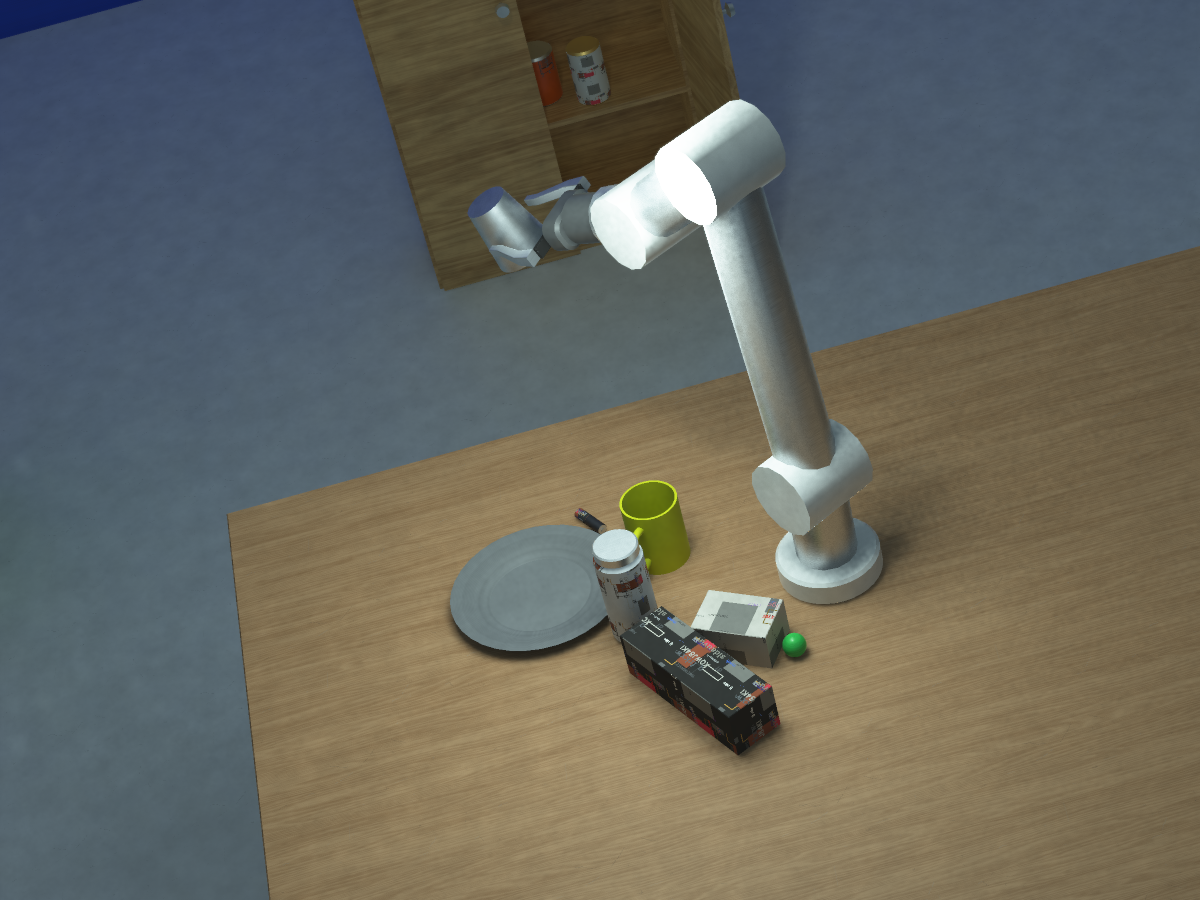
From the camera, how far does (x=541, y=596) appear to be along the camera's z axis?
341.6 cm

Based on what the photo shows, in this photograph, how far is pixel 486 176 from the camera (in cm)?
525.7

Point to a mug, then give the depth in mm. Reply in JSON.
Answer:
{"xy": [656, 525], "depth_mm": 3355}

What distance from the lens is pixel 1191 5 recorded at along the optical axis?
18.501 ft

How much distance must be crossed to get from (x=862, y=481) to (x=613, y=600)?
1.084 feet

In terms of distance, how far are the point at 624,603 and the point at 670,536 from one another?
14.2 cm

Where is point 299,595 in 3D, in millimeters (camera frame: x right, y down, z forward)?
(-388, 188, 3516)

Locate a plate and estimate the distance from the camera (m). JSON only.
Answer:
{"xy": [530, 589], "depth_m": 3.430}

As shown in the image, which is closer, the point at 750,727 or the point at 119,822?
the point at 750,727

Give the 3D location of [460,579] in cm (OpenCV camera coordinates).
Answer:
(-17.7, 16.4, 345.1)

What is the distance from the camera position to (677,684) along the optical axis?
317.9 cm

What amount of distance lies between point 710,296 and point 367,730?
6.822 feet

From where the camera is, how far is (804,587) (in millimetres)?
3295

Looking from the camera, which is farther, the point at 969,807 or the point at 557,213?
the point at 557,213

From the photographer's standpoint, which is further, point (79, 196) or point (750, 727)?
point (79, 196)

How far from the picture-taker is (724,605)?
3266 millimetres

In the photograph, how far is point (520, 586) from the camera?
3438mm

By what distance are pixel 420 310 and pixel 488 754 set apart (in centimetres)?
224.9

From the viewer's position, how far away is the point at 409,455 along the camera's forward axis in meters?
5.040
